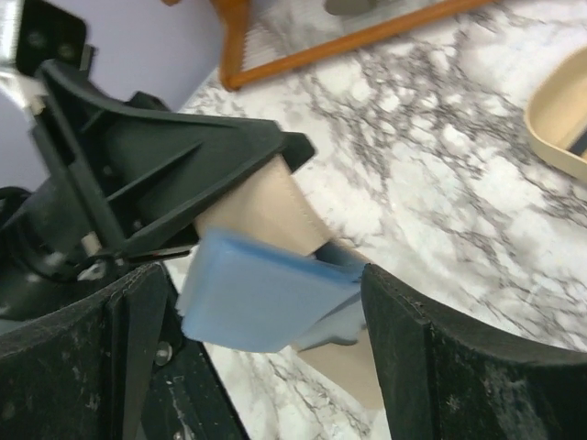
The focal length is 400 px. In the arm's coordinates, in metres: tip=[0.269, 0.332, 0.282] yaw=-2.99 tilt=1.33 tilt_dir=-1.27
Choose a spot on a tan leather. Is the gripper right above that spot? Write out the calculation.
Tan leather: pixel (266, 211)
Where the gripper would land: (272, 277)
Offset right in the picture: about -0.001 m
Offset up in the picture: about 0.027 m
Picture right, in the arm's axes = (cos(yaw), sin(yaw)) = (cos(-2.99), sin(-2.99)) = (-0.989, -0.151)
Picture up, in the arm's axes = (-sin(yaw), cos(yaw)) = (0.151, -0.989)
Move = offset right * picture right + offset up * picture up = -0.001 * (-0.989, -0.151) + 0.027 * (0.151, -0.989) = (0.005, -0.027) m
Target = tip + move = (0.269, 0.332) + (0.005, -0.027) = (0.274, 0.305) m
Length of the move = sqrt(0.005^2 + (-0.027)^2) = 0.027 m
Lined up (within 0.02 m)? 0.027 >= 0.02, so no
